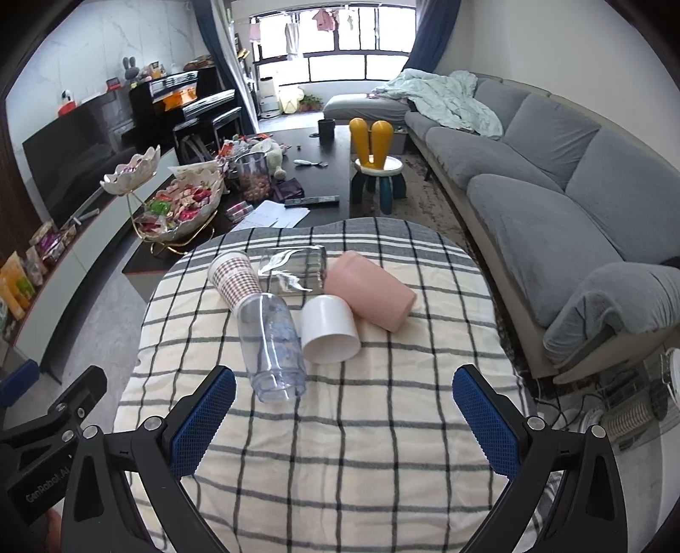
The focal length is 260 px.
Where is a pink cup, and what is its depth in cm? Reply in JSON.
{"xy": [374, 294], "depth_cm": 31.4}
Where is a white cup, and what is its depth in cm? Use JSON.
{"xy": [329, 337], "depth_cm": 28.0}
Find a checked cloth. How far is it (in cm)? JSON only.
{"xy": [376, 463], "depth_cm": 23.8}
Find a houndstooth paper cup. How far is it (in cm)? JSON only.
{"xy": [232, 275], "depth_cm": 34.3}
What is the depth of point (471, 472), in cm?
21.8
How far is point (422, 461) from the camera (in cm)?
23.6
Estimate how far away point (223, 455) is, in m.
0.240
